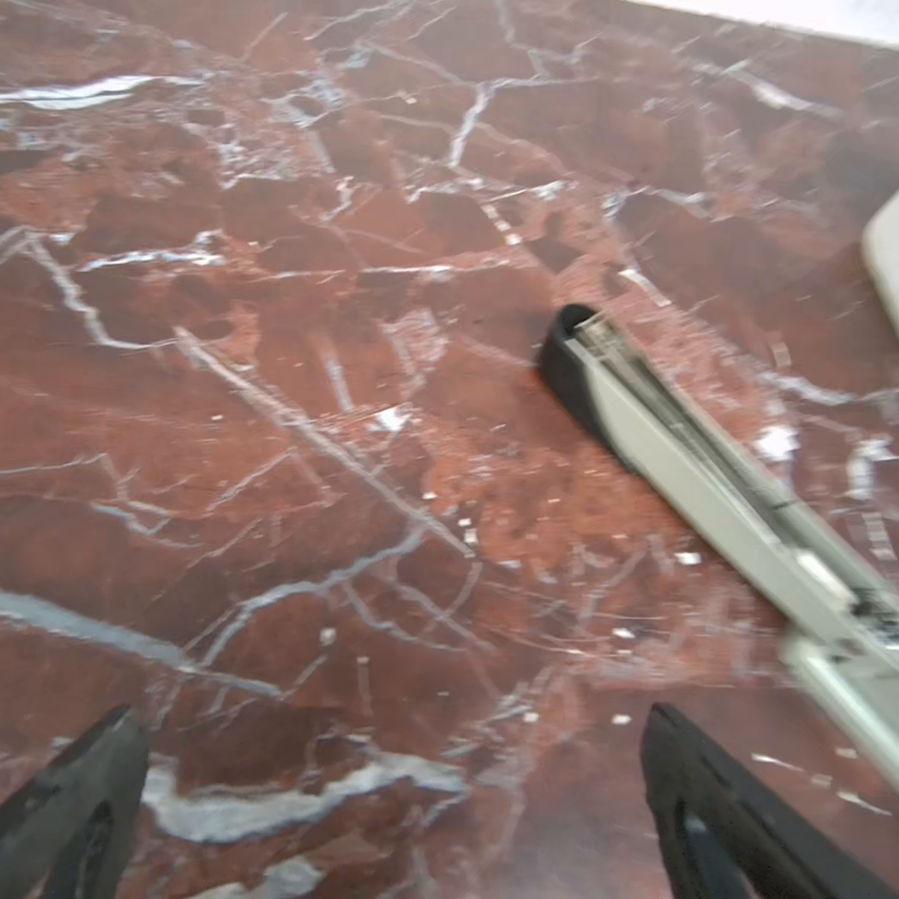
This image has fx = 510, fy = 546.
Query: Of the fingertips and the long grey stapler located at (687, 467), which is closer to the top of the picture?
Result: The long grey stapler located at (687, 467)
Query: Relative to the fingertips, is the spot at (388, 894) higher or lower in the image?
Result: Lower
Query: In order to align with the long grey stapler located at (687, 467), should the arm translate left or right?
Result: Right
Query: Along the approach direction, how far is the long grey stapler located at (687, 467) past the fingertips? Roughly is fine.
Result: 4in
